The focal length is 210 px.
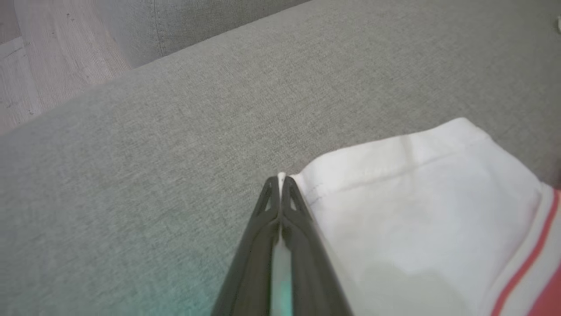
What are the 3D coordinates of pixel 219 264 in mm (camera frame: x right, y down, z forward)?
(-28, 45, 99)

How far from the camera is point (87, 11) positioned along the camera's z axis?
623 millimetres

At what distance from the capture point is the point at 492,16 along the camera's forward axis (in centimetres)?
17.8

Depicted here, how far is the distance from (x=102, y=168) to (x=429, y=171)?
7.19 inches

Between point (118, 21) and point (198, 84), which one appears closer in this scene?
point (198, 84)

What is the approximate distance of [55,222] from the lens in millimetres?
103

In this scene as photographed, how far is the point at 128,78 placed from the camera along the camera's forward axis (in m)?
0.144

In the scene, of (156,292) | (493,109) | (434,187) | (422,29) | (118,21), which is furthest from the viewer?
(118,21)

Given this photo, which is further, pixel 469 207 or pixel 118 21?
pixel 118 21

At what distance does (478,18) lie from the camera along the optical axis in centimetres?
17.5

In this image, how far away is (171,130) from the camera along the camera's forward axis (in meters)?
0.125

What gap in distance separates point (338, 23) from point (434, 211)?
0.501 feet

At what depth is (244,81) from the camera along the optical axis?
0.458ft

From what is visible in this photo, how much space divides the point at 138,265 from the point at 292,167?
0.088 m

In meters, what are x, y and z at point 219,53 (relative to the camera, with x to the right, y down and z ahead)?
(-0.043, -0.082, 0.152)

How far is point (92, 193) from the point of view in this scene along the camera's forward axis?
109 millimetres

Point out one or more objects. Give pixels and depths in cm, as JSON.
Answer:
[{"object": "grey cushion", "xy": [154, 153], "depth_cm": 11.9}]

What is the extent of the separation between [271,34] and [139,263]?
0.169m
